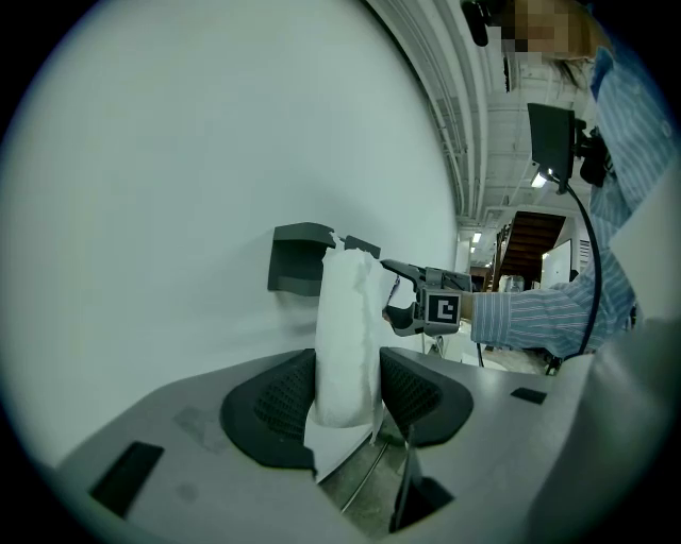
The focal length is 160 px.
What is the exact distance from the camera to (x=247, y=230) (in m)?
0.198

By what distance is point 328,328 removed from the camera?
9.7 centimetres

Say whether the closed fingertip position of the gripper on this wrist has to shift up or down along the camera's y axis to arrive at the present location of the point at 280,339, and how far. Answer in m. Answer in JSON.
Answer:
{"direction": "down", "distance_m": 0.064}

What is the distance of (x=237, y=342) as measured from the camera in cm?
19.9

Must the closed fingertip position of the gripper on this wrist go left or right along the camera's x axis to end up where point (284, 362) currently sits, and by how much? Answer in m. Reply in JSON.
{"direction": "left", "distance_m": 0.038}

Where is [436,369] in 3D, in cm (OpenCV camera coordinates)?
(4.4, 4.6, 6.2)

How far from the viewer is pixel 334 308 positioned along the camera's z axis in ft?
0.325

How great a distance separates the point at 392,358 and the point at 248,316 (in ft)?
0.690

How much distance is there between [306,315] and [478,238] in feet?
17.264

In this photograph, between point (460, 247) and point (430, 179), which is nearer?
point (430, 179)

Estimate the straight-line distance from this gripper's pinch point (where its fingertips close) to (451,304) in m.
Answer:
0.175

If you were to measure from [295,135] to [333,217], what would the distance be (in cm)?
16.8

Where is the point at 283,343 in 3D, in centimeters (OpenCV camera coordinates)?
(-10.3, 12.8, 26.0)

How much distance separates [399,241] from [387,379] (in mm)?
567

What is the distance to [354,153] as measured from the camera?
33.8cm

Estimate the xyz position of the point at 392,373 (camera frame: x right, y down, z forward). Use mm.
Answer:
(28, 58, 80)

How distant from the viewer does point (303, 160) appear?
24.3cm

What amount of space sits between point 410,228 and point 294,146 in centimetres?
58.8

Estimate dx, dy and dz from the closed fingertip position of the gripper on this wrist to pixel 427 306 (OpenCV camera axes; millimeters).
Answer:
(118, -1, 109)

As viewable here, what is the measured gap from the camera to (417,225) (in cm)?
75.5

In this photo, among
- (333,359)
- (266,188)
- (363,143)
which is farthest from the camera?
(363,143)

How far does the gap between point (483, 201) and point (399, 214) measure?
322.5 cm

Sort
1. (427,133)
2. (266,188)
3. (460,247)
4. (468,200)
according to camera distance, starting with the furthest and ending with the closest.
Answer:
(460,247) → (468,200) → (427,133) → (266,188)

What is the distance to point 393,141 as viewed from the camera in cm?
48.5

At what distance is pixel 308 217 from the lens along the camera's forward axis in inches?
10.63

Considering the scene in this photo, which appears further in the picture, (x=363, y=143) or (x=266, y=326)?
(x=363, y=143)

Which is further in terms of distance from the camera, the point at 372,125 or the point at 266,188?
the point at 372,125
